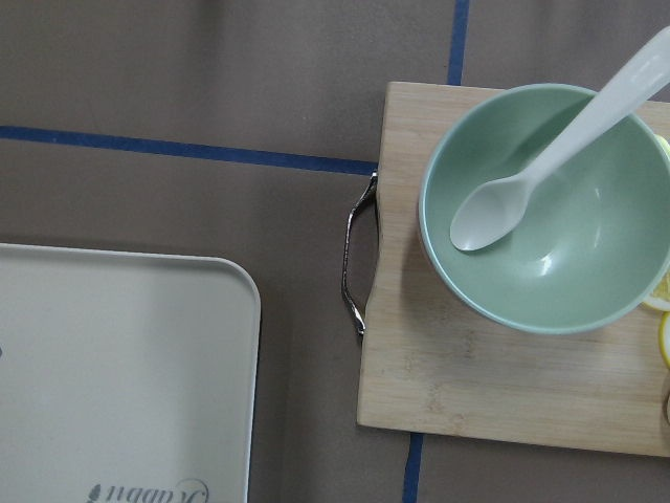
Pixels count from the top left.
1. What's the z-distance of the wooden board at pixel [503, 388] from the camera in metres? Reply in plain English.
Relative to the camera, the wooden board at pixel [503, 388] sits at a depth of 0.327 m.
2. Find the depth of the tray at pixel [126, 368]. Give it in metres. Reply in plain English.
Measured from the camera, the tray at pixel [126, 368] is 0.349 m away.
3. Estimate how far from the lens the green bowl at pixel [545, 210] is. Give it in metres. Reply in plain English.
The distance between the lens and the green bowl at pixel [545, 210] is 0.307 m.
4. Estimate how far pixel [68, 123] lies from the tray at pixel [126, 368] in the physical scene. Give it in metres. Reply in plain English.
The estimated distance from pixel [68, 123] to the tray at pixel [126, 368] is 0.186 m.
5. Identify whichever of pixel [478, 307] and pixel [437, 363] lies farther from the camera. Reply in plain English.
Between pixel [478, 307] and pixel [437, 363], the one lying at greater depth is pixel [437, 363].
